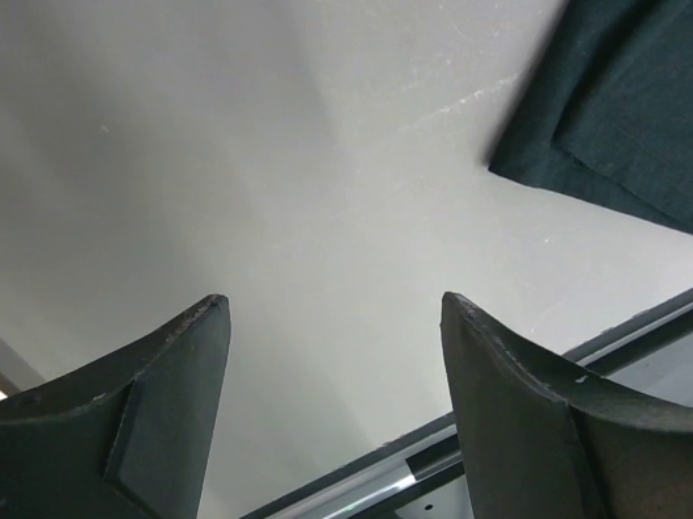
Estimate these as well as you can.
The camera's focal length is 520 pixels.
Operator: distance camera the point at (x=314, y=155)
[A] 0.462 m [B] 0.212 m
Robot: [B] 0.212 m
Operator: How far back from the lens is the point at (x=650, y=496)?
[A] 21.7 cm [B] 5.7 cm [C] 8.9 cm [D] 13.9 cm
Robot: [B] 5.7 cm
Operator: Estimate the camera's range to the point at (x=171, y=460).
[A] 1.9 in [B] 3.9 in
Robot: [B] 3.9 in
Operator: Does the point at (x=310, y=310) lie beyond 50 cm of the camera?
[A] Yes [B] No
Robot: [B] No
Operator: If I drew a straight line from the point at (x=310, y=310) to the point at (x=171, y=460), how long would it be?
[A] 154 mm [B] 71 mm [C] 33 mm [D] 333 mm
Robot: [A] 154 mm
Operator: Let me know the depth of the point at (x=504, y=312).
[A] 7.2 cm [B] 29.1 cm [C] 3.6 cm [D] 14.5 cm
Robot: [B] 29.1 cm
